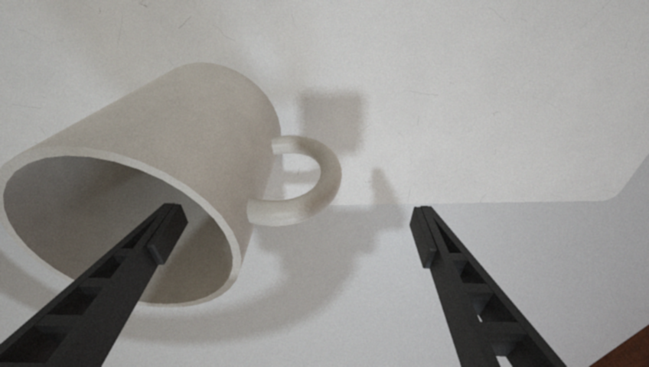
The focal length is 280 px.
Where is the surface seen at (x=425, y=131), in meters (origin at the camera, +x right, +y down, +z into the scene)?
(0.063, -0.032, 0.172)

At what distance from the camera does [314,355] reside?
36.2cm

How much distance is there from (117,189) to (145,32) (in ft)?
0.268

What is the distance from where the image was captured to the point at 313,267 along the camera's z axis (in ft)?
0.835

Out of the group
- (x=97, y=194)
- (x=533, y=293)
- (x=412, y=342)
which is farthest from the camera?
(x=412, y=342)

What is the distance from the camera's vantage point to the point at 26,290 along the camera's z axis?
0.944 feet

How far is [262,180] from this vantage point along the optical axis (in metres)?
0.129

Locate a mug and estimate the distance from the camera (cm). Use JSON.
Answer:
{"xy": [180, 145], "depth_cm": 8.9}

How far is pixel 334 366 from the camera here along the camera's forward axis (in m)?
0.380

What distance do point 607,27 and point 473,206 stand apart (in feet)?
0.398

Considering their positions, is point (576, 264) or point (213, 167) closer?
point (213, 167)

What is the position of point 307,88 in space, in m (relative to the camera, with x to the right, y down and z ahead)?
(-0.010, -0.054, 0.158)

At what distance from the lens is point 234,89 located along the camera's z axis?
0.137 meters

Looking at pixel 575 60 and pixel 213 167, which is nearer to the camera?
pixel 213 167

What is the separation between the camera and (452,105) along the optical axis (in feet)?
0.531

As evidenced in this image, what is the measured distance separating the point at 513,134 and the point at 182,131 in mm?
182

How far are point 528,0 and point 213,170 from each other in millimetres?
161

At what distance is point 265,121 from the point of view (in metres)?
0.146
